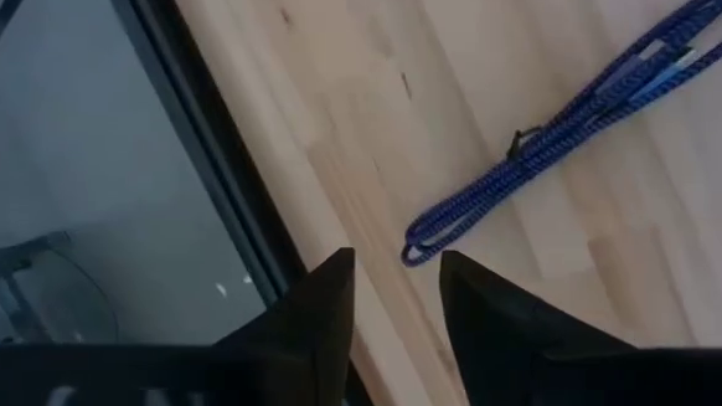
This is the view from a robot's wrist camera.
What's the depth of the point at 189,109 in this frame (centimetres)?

23.5

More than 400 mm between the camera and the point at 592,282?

No.

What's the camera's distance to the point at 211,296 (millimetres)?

305

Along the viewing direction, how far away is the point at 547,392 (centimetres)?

5.7

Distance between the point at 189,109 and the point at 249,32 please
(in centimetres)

5.8

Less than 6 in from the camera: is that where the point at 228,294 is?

No.

